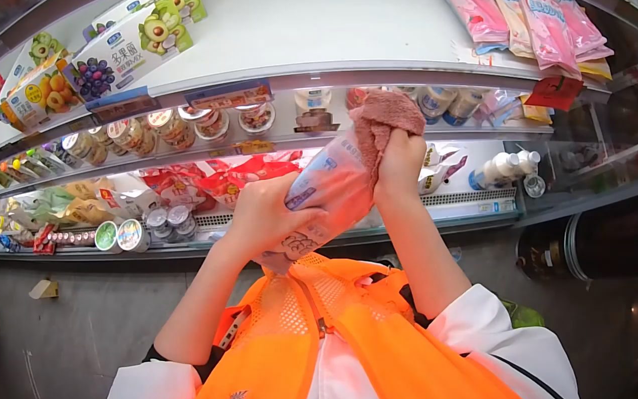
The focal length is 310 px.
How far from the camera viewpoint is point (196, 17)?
1.690 ft

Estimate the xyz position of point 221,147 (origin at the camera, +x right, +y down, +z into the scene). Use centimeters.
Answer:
(-25.5, -13.6, 76.8)

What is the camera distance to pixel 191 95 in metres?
0.495

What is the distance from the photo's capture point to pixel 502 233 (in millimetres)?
1357

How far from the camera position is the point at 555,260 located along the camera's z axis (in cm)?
106.5

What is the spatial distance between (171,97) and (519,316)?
4.478ft

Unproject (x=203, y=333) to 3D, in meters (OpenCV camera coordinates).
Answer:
(-0.137, 0.155, 0.319)

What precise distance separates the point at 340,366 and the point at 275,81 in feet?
1.600

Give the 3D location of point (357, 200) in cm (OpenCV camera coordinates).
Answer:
(4.6, 0.1, 36.6)

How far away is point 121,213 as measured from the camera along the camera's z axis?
3.031ft

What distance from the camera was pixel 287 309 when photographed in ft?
1.202

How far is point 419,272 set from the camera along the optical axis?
0.344 m

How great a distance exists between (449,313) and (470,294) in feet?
0.130

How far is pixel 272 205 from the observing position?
336 mm

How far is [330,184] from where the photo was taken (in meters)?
0.340

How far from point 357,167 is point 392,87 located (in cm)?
38.7

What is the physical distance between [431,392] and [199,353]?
0.258 m

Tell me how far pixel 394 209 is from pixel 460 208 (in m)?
0.822
